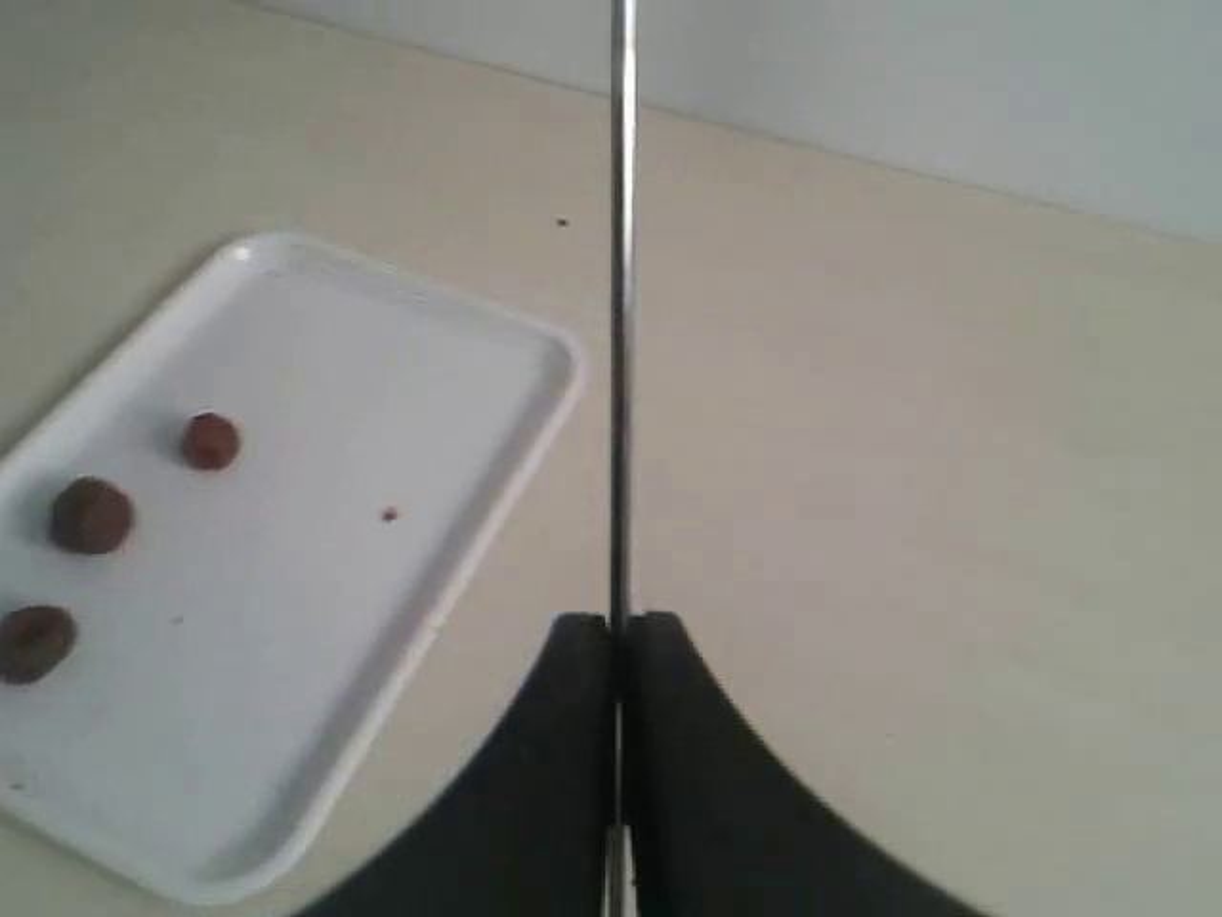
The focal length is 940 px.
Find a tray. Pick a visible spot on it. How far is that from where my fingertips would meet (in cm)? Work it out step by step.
Where the fingertips would meet: at (620, 683), depth ~ 12.0 cm
Tray: at (260, 621), depth ~ 35.2 cm
Ahead = object depth - fingertip depth = 35.2 - 12.0 = 23.2 cm
Right of the fingertips ~ -13.1 cm
Down from the fingertips ~ 4.2 cm
Total distance = sqrt(ahead**2 + right**2 + down**2) = sqrt(23.2**2 + (-13.1)**2 + 4.2**2) = 27.0 cm
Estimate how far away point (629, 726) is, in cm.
10.3
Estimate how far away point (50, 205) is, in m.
0.481
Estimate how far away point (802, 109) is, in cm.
51.0
